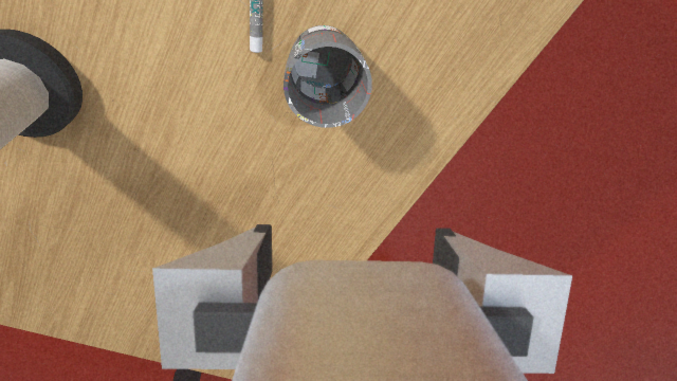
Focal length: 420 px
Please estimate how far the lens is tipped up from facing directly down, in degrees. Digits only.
35
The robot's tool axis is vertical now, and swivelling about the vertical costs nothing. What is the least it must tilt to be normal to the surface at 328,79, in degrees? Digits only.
0
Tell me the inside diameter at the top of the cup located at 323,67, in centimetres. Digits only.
6.1
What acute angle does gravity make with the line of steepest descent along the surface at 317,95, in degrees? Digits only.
6
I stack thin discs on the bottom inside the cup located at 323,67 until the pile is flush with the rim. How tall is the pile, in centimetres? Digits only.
6.7
